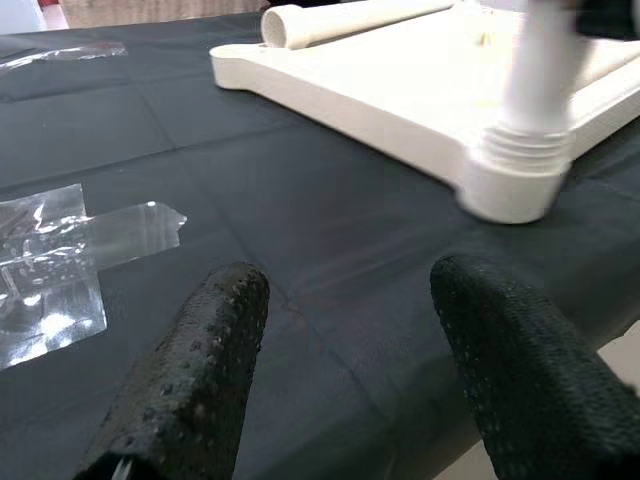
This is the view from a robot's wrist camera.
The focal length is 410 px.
Taking the surface at (88, 122) as the closer one, how much farther is the surface at (387, 19)? Tell me briefly. By about 153 mm.
If I'm looking through this camera, how far away is the surface at (426, 391)? Answer in a sentence. The camera is 164 mm from the surface at (426, 391).
What's the depth of the surface at (96, 143) in this frame? Tell me briefly. Somewhere near 320 mm.
How far do you reckon the surface at (387, 19) is from the surface at (396, 152)? Answer in a sentence. My estimate is 279 mm.
Find the distance between the surface at (88, 122) and the surface at (218, 336). Tell me briefly. Looks like 362 mm.
distance from camera to the surface at (556, 257)? Tell me briefly. 232 mm or so.
